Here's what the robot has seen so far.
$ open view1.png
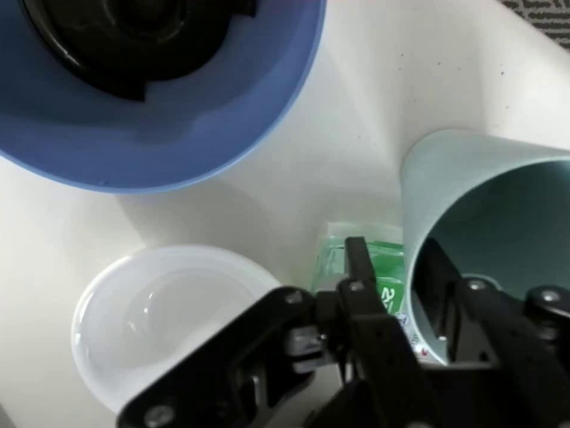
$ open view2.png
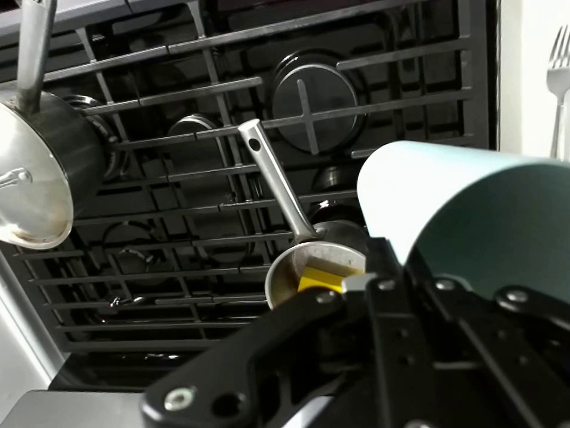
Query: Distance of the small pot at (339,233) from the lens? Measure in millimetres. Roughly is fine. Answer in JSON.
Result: {"estimate_mm": 525}
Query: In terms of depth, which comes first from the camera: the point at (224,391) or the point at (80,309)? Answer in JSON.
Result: {"estimate": "point at (224,391)"}
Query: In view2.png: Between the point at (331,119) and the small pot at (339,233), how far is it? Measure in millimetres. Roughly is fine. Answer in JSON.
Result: {"estimate_mm": 141}
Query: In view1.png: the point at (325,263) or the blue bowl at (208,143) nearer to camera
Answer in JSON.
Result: {"estimate": "blue bowl at (208,143)"}
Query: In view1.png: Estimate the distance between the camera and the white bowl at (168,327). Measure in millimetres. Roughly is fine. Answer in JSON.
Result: {"estimate_mm": 291}
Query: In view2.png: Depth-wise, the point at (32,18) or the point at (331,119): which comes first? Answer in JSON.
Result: {"estimate": "point at (32,18)"}
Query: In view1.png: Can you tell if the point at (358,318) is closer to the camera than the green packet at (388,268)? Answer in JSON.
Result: {"estimate": true}
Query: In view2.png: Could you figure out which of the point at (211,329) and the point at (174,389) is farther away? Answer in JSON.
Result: {"estimate": "point at (211,329)"}
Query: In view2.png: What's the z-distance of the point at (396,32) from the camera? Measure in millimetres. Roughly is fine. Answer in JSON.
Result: {"estimate_mm": 487}
